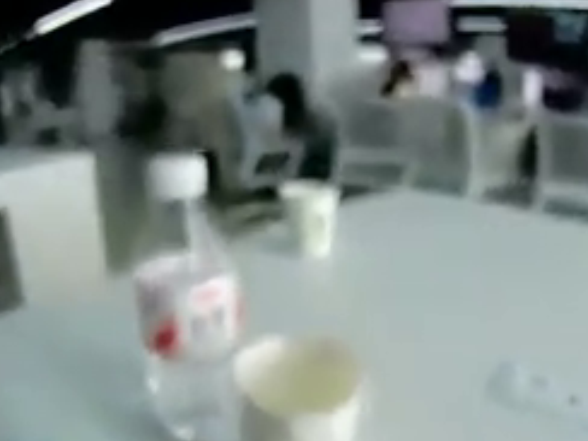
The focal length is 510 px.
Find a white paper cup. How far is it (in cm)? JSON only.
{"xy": [297, 386], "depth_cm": 26.4}
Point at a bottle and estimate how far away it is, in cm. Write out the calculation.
Location: (186, 280)
Edge pixels: (139, 306), (239, 294)
Apparent span = sqrt((239 - 139)^2 + (306 - 294)^2) = 101 px
Actual span: about 5.9 cm
Depth = focal length * actual span / apparent span = 510 * 5.9 / 101 = 29.8 cm
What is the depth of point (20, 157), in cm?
206.6
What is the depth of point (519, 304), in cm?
47.9
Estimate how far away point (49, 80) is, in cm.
493.8
